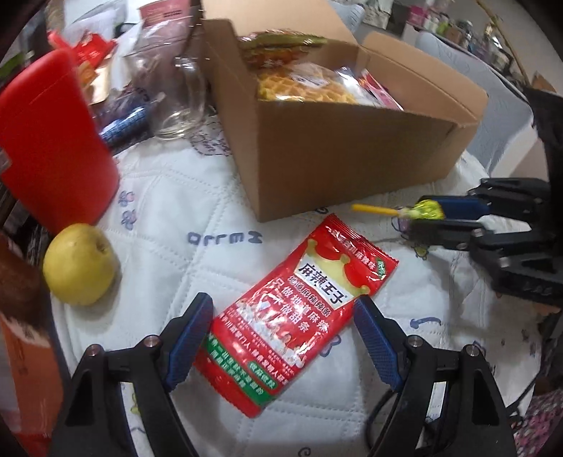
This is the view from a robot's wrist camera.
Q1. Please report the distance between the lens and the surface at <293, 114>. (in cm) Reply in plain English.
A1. In camera coordinates, the surface at <293, 114> has a depth of 8.4 cm.

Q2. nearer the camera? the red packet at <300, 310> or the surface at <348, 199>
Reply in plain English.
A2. The nearer to the camera, of the red packet at <300, 310> and the surface at <348, 199>, is the red packet at <300, 310>.

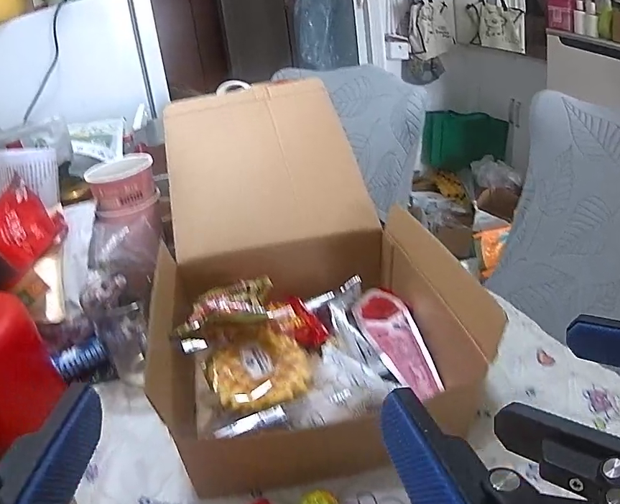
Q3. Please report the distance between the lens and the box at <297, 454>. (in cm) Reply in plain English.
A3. In camera coordinates, the box at <297, 454> has a depth of 28.2 cm.

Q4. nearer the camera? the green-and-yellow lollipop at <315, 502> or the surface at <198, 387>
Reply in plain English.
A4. The nearer to the camera, of the green-and-yellow lollipop at <315, 502> and the surface at <198, 387>, is the green-and-yellow lollipop at <315, 502>.

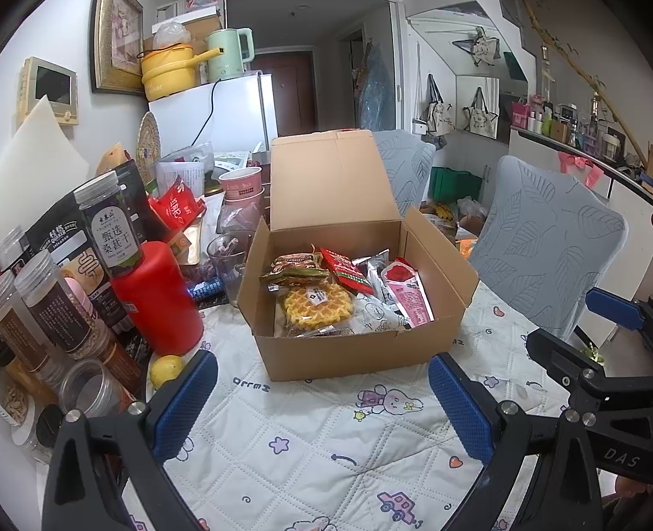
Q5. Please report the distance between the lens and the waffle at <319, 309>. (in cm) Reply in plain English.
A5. In camera coordinates, the waffle at <319, 309> has a depth of 30.3 cm.

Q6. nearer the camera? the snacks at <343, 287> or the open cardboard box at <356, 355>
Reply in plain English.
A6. The nearer to the camera, of the snacks at <343, 287> and the open cardboard box at <356, 355>, is the open cardboard box.

